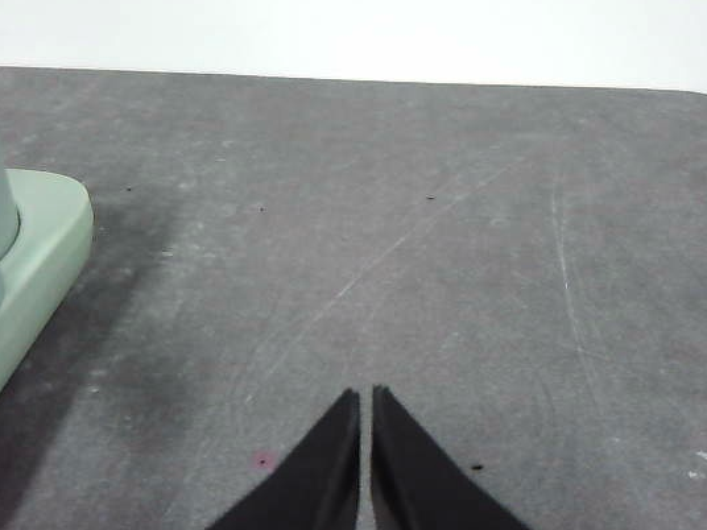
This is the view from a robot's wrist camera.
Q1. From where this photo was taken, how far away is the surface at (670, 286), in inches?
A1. approx. 14.3 in

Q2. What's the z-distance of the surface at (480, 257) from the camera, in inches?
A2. approx. 15.0 in

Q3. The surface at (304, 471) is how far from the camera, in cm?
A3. approx. 8.7 cm

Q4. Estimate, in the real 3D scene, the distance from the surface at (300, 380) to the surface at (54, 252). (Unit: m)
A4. approx. 0.129 m

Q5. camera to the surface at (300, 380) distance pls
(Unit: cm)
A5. approx. 28.7 cm

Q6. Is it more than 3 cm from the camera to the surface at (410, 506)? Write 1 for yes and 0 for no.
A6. 1

